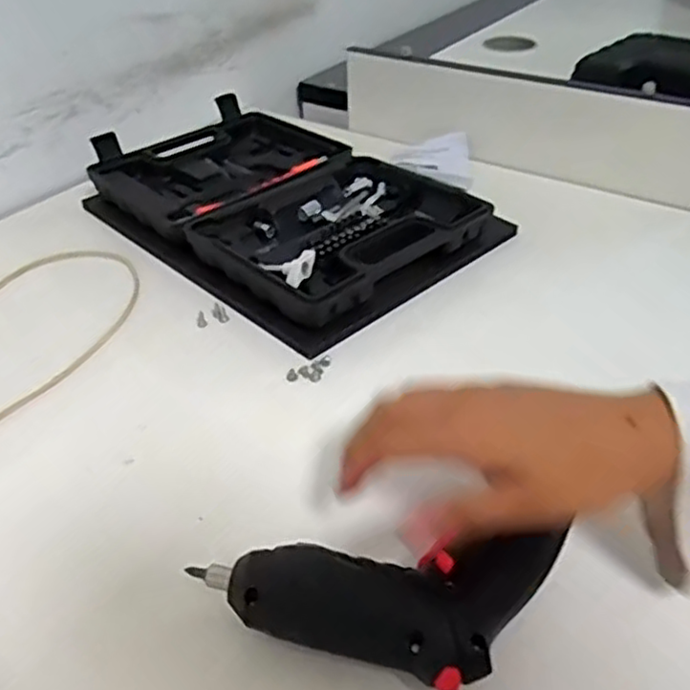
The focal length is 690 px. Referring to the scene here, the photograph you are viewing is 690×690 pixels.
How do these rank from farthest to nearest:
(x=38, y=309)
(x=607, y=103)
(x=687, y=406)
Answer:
(x=607, y=103)
(x=38, y=309)
(x=687, y=406)

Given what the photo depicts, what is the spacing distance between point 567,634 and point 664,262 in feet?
1.599

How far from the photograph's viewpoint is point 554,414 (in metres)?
0.306

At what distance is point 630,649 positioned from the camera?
32.1cm

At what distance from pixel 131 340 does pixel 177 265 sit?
10.5 cm

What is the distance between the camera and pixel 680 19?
1224 mm

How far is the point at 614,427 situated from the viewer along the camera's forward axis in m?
0.296

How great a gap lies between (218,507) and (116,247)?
0.315 metres

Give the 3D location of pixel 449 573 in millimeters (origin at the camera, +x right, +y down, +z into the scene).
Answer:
(47, 102, 307)

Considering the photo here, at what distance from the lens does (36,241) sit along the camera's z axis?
0.643 metres

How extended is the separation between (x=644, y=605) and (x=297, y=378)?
9.66 inches

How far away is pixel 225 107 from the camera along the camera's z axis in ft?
2.490

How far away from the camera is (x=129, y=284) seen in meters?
0.560

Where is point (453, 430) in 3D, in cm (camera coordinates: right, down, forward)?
(4.8, 3.8, 30.7)

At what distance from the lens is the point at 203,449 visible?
16.60 inches

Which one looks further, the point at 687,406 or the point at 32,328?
the point at 32,328

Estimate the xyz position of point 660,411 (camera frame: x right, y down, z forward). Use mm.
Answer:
(136, 29, 296)

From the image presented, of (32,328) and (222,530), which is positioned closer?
(222,530)

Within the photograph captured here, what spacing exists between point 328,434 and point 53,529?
16.5cm

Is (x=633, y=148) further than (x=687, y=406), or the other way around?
(x=633, y=148)

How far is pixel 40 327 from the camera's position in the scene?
0.511m

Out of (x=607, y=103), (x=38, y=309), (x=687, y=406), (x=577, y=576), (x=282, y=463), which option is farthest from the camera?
(x=607, y=103)

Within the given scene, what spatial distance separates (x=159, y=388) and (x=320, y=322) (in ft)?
0.392
